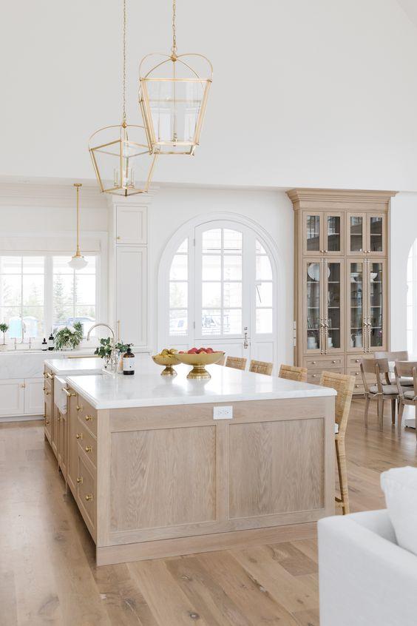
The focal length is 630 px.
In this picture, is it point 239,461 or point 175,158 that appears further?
point 175,158

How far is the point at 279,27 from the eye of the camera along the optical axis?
8.23m

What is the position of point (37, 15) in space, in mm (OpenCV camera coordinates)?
(-1983, -3439, 7344)

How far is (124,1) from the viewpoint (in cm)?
737

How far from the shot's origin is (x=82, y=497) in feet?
12.8

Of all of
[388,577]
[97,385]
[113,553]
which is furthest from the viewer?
[97,385]

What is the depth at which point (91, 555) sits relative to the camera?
3482mm

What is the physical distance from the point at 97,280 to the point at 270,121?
3131 mm

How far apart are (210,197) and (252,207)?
616 mm

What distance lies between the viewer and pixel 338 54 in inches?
333

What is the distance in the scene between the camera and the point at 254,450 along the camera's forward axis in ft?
11.9

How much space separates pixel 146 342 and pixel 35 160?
2.57 meters

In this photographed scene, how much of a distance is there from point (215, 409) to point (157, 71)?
543 cm

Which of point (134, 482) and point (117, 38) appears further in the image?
point (117, 38)

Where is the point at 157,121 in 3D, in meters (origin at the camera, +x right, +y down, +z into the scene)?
(-0.28, -1.04, 3.44)

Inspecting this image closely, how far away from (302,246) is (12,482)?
16.9 ft

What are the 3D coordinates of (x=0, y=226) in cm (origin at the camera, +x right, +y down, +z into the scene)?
(-270, -112, 821)

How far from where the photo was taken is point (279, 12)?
8219 mm

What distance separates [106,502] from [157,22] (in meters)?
6.33

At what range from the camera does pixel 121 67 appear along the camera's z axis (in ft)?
25.2

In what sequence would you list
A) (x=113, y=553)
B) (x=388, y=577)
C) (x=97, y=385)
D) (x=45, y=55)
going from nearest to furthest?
1. (x=388, y=577)
2. (x=113, y=553)
3. (x=97, y=385)
4. (x=45, y=55)

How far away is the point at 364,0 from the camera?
8516 millimetres

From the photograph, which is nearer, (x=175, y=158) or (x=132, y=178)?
(x=132, y=178)
